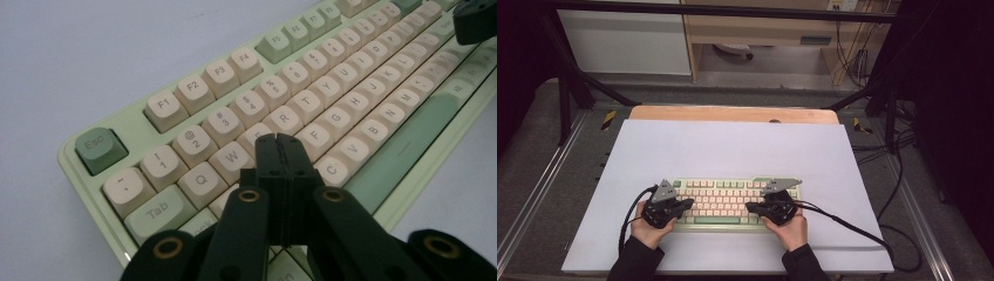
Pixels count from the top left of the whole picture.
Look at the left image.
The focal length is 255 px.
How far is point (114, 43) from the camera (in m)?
0.22
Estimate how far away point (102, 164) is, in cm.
12.2
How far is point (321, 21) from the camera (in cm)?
18.4
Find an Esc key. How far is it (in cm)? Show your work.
Position in the image: (101, 148)
Endpoints: (88, 131), (110, 165)
Span in pixels = √((110 - 88)² + (165 - 131)²) = 40 px
Physical span ≈ 1.9 cm
Distance = focal length · physical span / span in pixels = 255 · 1.9 / 40 = 12.1 cm
